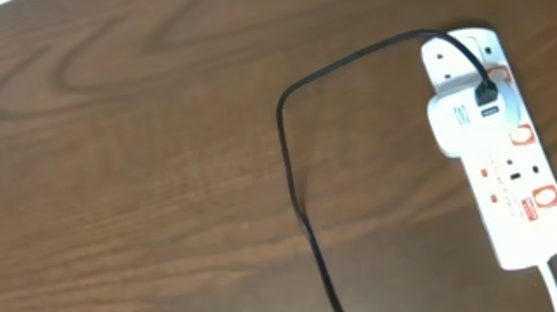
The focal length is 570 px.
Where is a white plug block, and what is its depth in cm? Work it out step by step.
Pixel: (484, 136)
Edge pixels: (449, 43), (539, 265)
Size in the image = sqrt((539 - 449)**2 + (265 - 43)**2) = 240 px
Real size ~ 19.8 cm
Depth = focal length * real size / size in the image = 570 * 19.8 / 240 = 47.0 cm
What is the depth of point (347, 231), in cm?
49.8
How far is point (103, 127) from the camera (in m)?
0.55
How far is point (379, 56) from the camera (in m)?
0.52
